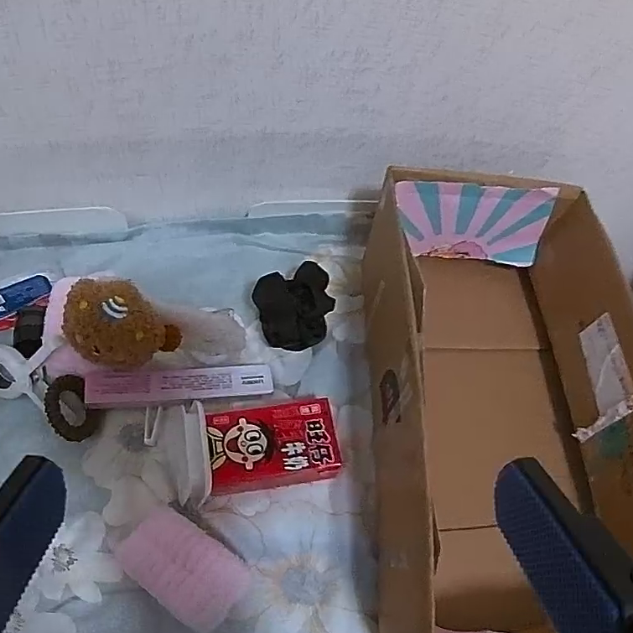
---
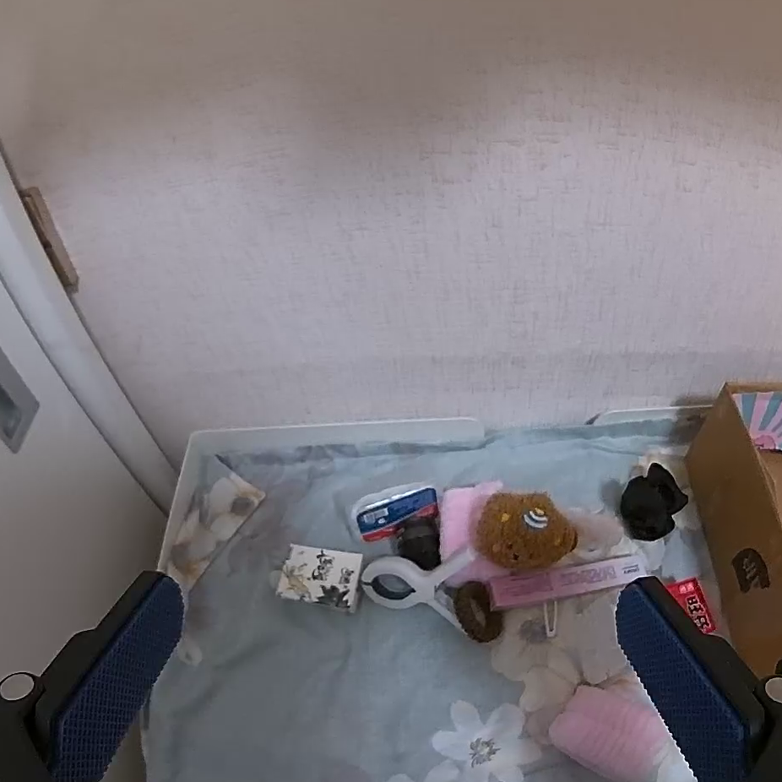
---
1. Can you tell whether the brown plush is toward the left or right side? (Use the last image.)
Right.
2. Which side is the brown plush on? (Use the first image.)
Left.
